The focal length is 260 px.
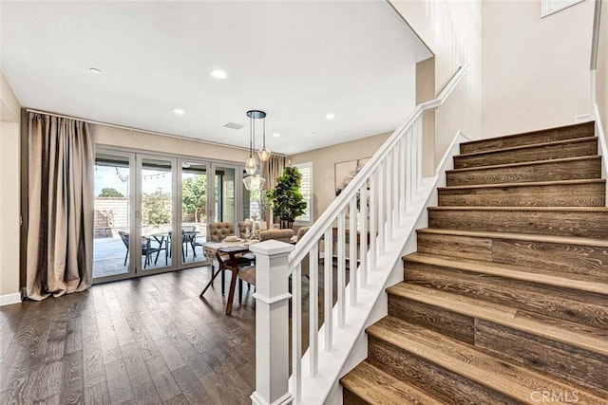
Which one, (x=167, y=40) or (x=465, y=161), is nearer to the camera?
(x=167, y=40)

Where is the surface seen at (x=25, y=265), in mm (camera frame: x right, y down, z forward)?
(-3821, 859, 3586)

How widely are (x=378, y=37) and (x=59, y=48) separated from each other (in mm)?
2712

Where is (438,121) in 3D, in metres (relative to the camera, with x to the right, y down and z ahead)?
(1.26, -0.76, 2.45)

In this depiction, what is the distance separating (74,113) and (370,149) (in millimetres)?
4827

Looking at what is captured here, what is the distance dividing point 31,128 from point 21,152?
35 cm

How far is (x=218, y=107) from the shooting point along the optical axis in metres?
3.56

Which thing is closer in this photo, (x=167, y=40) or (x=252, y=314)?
(x=167, y=40)

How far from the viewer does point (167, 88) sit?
9.86ft

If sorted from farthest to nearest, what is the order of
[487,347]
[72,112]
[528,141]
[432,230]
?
[72,112] → [528,141] → [432,230] → [487,347]

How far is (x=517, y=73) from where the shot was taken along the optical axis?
354 centimetres

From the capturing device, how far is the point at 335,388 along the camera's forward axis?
4.31 ft

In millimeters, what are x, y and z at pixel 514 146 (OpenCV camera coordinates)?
(2056, -548, 2557)

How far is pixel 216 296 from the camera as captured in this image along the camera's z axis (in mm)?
3566

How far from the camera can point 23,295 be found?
11.5 feet

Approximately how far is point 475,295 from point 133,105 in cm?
425

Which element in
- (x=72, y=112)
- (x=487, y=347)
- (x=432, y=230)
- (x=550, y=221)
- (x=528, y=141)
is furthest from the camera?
(x=72, y=112)

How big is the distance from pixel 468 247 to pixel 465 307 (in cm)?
51

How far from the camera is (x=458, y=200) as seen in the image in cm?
224

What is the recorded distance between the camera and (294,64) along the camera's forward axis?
8.27 ft

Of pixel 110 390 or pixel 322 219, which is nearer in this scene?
pixel 322 219

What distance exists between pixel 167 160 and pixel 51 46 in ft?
9.43

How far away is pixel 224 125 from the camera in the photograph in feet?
14.3
